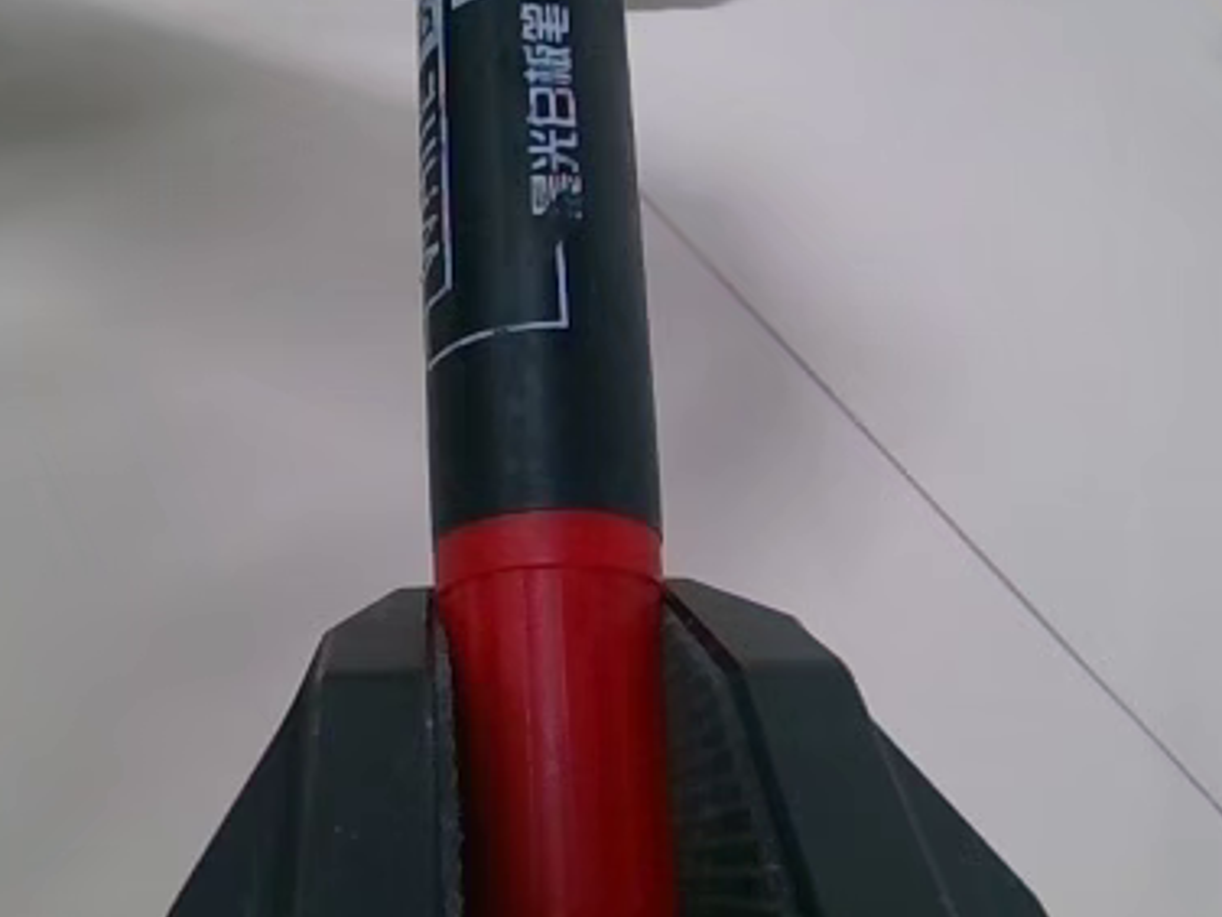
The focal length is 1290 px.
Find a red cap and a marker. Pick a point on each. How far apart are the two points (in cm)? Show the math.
Red cap: at (550, 593), depth ~ 8.9 cm
Marker: at (537, 300), depth ~ 9.5 cm
Offset in the image plane ~ 2.1 cm
Depth offset = 9.5 - 8.9 = 0.6 cm
Distance = sqrt(offset in the image plane**2 + depth offset**2) = sqrt(2.1**2 + 0.6**2) = 2.2 cm
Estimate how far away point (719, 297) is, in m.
0.307
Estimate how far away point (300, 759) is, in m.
0.071
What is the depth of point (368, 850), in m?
0.065
